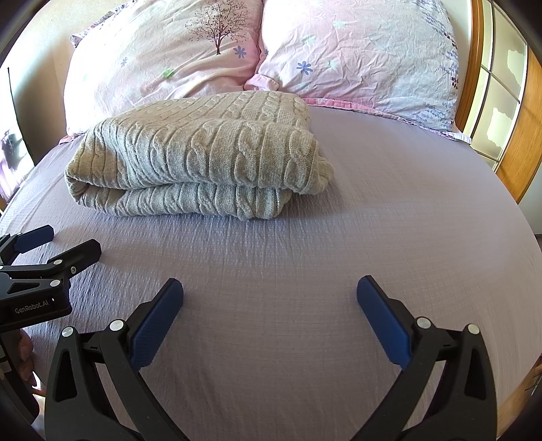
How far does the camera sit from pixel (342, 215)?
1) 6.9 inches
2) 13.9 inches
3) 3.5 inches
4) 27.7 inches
1)
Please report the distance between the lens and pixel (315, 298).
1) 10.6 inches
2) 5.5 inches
2)
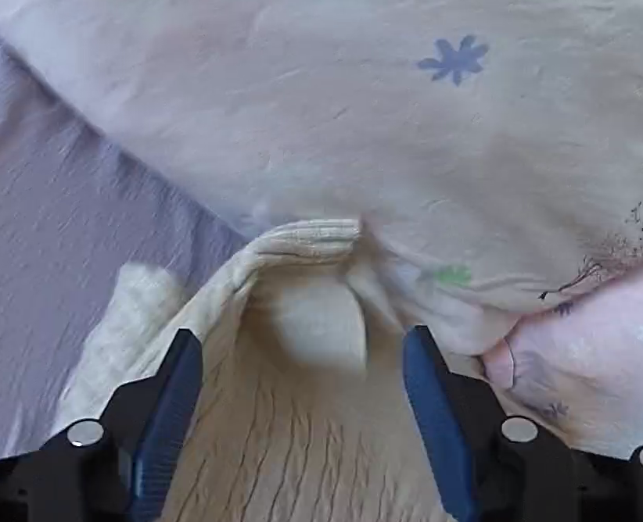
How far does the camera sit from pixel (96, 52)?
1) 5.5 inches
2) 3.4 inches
1)
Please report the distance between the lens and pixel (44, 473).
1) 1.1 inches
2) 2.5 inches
2)
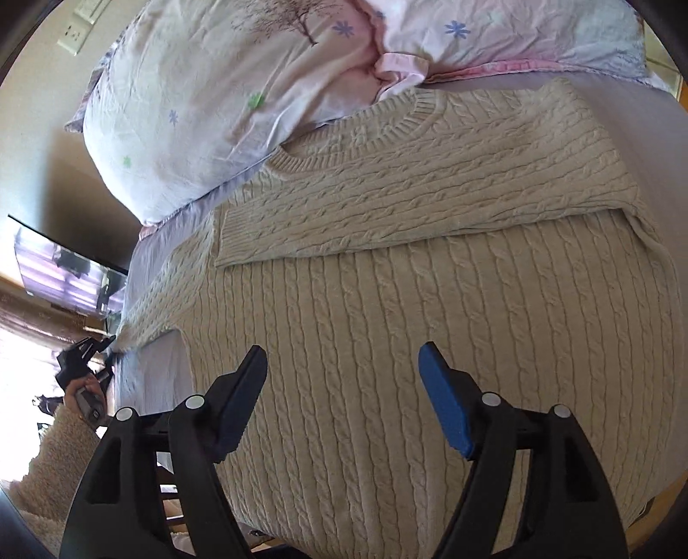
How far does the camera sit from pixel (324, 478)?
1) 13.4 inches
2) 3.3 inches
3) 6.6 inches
3)
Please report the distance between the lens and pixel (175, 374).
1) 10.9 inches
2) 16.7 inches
1)
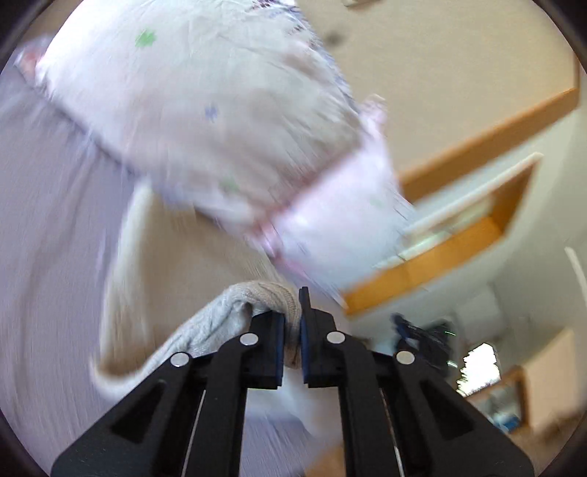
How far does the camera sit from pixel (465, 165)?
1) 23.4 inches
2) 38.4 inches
1)
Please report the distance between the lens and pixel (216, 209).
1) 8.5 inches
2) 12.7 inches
2)
